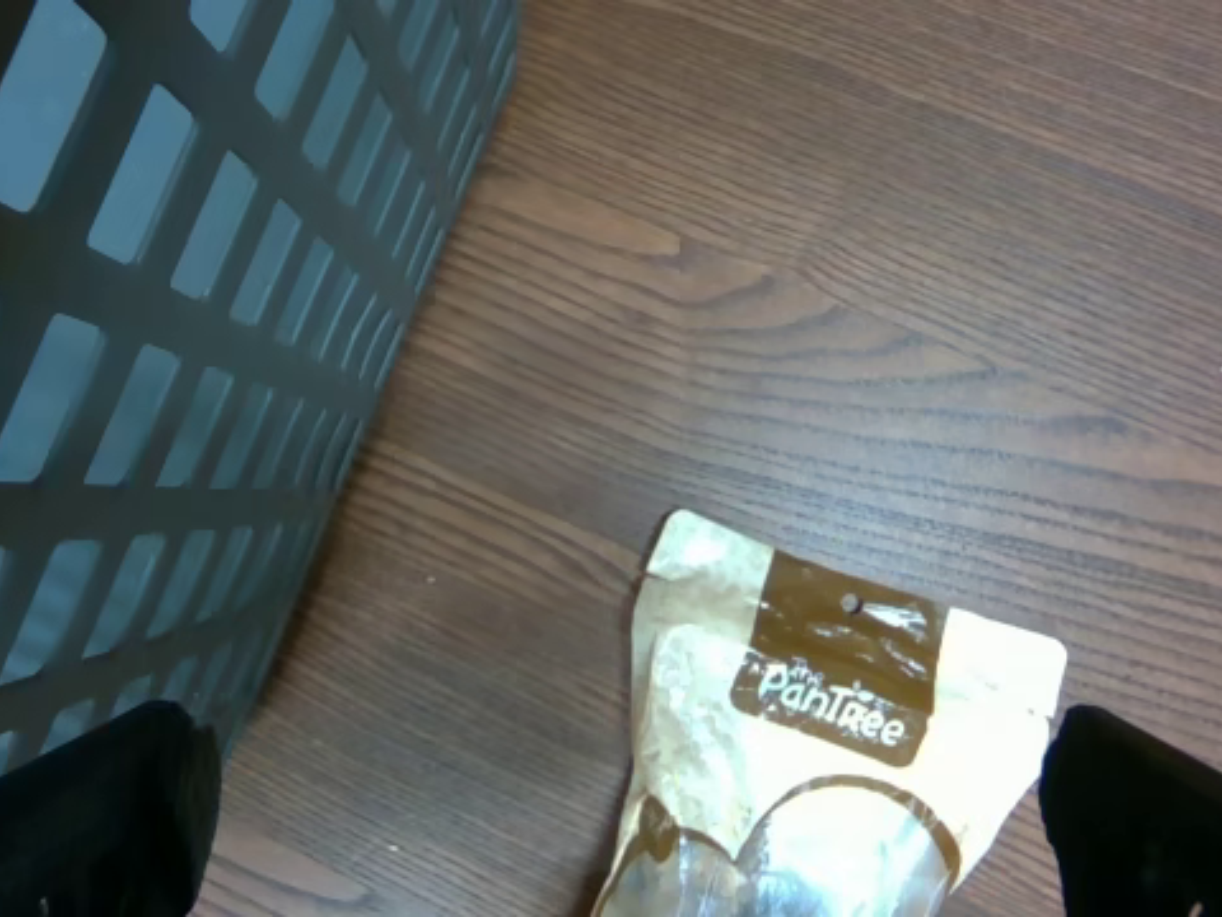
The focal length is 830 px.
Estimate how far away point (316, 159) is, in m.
0.178
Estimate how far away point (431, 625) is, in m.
0.327
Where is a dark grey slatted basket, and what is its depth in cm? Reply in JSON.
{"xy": [126, 192], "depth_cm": 12.3}
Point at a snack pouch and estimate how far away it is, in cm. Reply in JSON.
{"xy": [843, 704], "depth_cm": 30.0}
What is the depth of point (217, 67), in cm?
13.2
